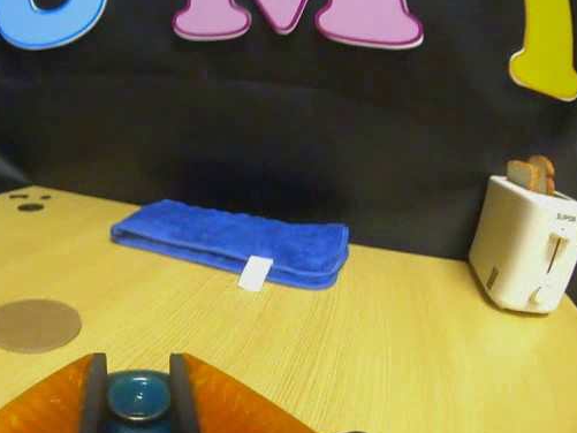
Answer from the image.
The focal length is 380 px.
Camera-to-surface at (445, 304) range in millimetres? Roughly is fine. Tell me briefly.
472 millimetres, roughly.
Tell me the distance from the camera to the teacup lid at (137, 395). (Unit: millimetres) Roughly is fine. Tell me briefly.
Around 104 millimetres.
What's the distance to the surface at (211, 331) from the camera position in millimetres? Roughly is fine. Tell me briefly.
It's 359 millimetres away.
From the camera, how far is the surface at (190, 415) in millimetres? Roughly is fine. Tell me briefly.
94 millimetres.
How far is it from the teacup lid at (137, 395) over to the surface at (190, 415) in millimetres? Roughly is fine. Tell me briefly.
My estimate is 24 millimetres.
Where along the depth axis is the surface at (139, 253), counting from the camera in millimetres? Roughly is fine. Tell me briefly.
About 506 millimetres.
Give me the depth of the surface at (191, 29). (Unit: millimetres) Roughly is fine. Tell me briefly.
Roughly 523 millimetres.
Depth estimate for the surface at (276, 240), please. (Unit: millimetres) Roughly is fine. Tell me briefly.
The camera is 586 millimetres from the surface at (276, 240).
